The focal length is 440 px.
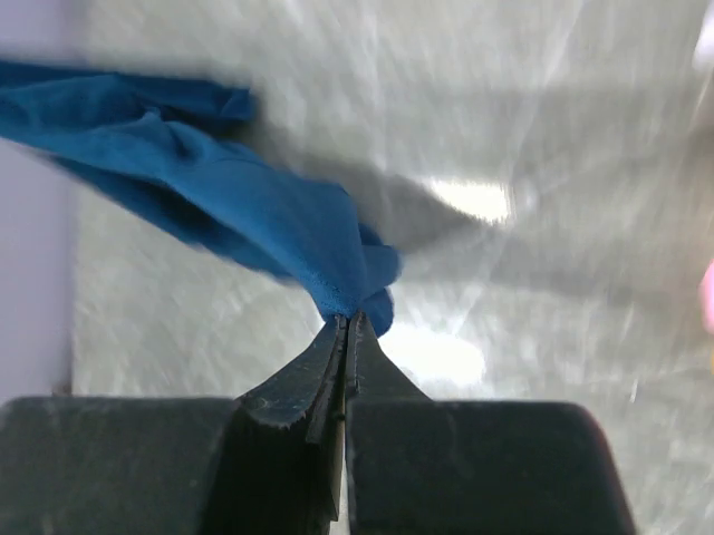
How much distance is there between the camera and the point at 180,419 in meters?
0.033

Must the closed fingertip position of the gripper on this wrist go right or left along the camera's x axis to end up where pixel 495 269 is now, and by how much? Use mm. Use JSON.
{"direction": "right", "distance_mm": 129}

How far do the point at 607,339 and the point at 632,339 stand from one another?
1.8 centimetres

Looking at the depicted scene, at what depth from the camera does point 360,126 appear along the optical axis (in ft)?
1.574

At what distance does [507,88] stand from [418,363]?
0.927 feet

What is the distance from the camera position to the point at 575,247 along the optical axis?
0.382 metres

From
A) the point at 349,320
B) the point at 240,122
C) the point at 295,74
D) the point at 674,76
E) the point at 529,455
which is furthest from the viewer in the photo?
the point at 240,122

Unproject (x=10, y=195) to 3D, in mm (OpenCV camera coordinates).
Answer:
(-581, -114, 708)

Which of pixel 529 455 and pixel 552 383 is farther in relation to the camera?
pixel 552 383

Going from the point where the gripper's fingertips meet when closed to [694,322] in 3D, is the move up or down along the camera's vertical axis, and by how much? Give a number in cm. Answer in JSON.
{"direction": "down", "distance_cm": 2.7}

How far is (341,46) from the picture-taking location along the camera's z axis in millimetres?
487

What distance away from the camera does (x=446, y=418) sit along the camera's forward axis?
0.108ft

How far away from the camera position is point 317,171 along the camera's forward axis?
51.0cm

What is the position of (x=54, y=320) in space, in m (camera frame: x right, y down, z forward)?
(-0.573, 0.102, 0.797)

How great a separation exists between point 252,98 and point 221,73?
7.0cm

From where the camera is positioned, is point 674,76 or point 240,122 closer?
point 674,76

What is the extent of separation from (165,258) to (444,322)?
435 mm

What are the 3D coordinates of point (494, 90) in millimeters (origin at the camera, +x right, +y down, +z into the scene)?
(121, -164, 409)

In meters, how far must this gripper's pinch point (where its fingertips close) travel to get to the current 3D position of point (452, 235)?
0.304

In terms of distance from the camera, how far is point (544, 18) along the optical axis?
0.385 m

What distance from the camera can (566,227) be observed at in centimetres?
38.5

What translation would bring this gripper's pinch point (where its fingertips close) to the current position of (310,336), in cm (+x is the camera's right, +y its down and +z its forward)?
(-6.1, 6.6, 37.6)

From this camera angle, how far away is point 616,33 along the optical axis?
35.9 cm

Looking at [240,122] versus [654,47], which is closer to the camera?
[654,47]

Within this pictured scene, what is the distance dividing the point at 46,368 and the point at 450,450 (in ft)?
3.245

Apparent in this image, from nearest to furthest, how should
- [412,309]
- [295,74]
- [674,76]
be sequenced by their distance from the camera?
[674,76]
[412,309]
[295,74]

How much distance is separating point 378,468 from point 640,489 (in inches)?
17.44
